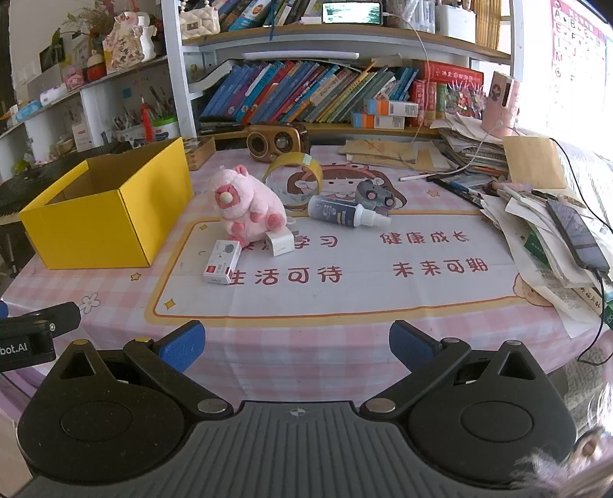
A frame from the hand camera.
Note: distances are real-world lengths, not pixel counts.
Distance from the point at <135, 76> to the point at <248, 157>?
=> approx. 70.7 cm
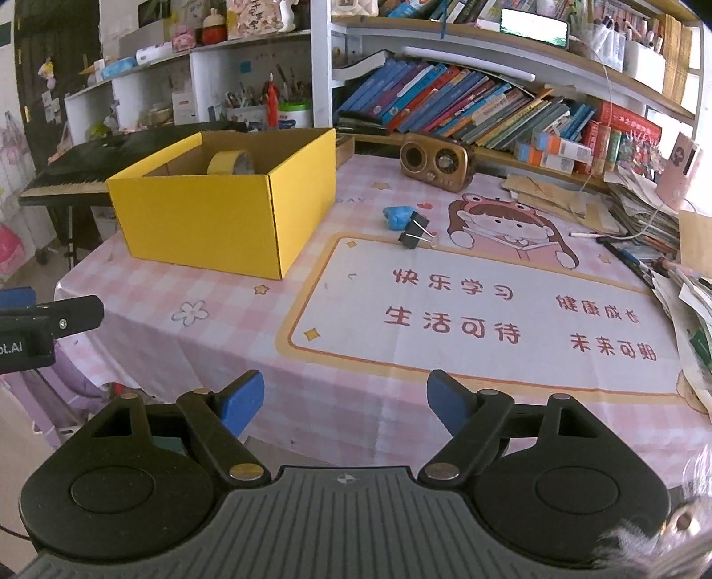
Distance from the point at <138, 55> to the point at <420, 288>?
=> approx. 111.4 cm
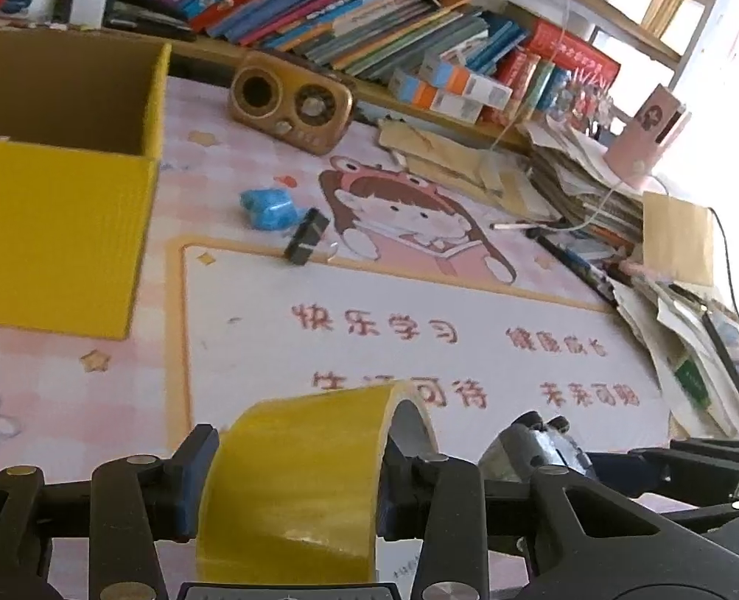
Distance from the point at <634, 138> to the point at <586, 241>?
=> approx. 20.4 cm
